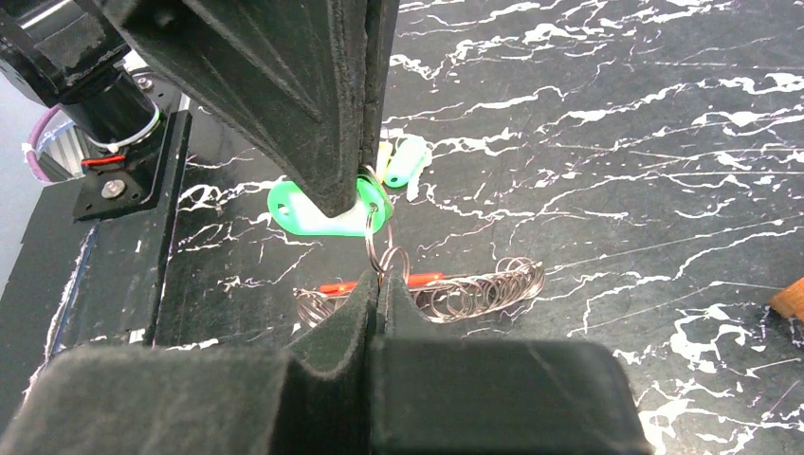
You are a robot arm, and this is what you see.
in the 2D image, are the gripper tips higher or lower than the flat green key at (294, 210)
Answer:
lower
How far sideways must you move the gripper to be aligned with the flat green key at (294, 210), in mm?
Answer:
32 left
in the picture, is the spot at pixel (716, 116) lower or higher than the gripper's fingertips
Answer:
higher
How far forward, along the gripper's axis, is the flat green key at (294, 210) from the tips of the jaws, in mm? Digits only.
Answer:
21
